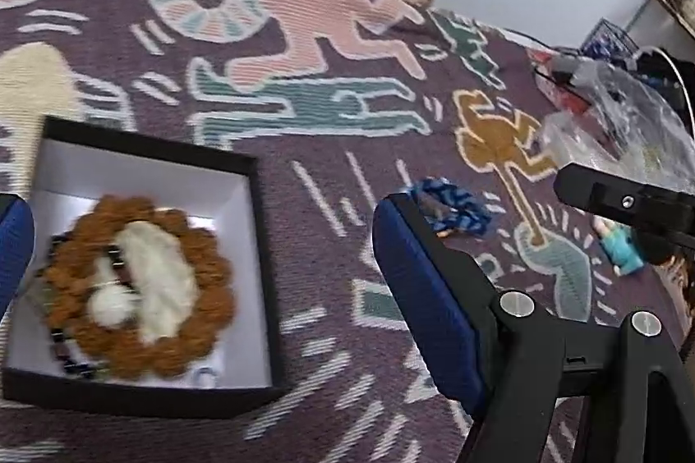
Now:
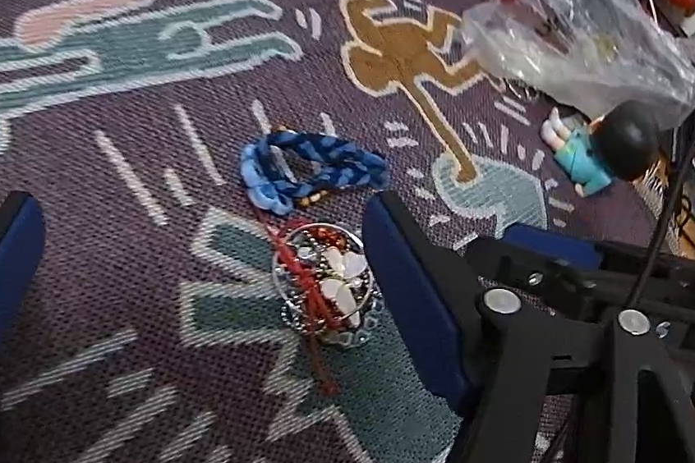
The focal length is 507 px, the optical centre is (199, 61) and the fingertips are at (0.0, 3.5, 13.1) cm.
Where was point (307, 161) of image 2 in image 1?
[443, 205]
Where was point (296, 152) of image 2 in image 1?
[437, 196]
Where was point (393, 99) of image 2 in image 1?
[489, 176]
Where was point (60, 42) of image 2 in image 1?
[262, 88]
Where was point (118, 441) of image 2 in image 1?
[309, 389]
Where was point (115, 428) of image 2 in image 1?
[307, 379]
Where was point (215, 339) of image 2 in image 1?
[375, 323]
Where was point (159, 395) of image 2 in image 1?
[338, 358]
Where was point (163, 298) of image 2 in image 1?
[342, 288]
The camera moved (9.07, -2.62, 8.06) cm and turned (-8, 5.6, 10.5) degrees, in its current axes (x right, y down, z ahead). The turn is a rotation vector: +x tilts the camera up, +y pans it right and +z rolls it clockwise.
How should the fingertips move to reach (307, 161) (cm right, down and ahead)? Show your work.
In image 1: (443, 205)
Lens distortion: too large to triangulate
Estimated depth: about 26.8 cm
Right of the camera: about 5.9 cm
Down from the camera: about 5.4 cm
Offset = (right, down, depth) - fingertips = (5.9, 5.4, 26.8) - (0.0, 3.5, 13.1) = (5.9, 1.9, 13.7) cm
If I closed now, would that point be between the fingertips? no
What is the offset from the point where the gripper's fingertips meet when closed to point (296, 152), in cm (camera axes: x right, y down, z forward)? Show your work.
In image 1: (437, 196)
Lens distortion: too large to triangulate
Estimated depth: about 24.6 cm
Right of the camera = (x - centre x) * depth / focal length = (296 - 199) * 24.6 / 507 = 4.7 cm
Down from the camera = (y - centre y) * depth / focal length = (152 - 61) * 24.6 / 507 = 4.4 cm
Offset = (right, down, depth) - fingertips = (4.7, 4.4, 24.6) - (0.0, 3.5, 13.1) = (4.7, 0.9, 11.5) cm
If I closed now, would that point be between the fingertips? no
